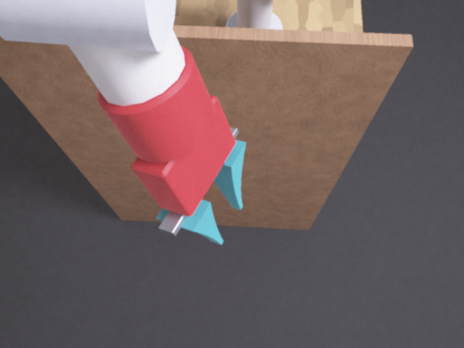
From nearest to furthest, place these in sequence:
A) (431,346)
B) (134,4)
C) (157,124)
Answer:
(134,4)
(157,124)
(431,346)

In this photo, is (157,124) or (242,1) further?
(242,1)

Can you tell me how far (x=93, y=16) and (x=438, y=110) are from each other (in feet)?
5.261

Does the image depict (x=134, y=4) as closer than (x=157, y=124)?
Yes

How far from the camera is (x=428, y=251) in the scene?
54.13 inches

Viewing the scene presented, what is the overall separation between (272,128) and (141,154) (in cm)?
52.3

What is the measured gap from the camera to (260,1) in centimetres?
66.9

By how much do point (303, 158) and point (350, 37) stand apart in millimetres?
363

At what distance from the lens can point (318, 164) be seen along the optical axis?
3.061 feet

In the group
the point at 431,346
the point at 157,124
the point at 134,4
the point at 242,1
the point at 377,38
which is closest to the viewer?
the point at 134,4

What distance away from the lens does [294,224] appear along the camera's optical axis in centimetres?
135.7

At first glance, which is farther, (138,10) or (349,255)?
(349,255)

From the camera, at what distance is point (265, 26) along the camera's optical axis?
729 mm

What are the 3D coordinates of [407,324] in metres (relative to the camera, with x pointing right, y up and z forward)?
(0.526, -0.450, 1.291)

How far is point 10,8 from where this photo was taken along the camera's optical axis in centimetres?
21.0

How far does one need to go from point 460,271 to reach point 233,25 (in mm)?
1081

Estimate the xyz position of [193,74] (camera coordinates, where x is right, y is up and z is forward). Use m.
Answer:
(-0.024, 0.064, 0.278)

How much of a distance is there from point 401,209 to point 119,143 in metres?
0.973

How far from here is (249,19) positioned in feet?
2.318

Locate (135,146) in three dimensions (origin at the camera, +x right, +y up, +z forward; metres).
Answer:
(-0.066, 0.019, 0.295)

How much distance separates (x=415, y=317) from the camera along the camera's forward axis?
1.299m

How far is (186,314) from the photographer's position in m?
1.309

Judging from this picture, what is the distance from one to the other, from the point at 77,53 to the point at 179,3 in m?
0.643
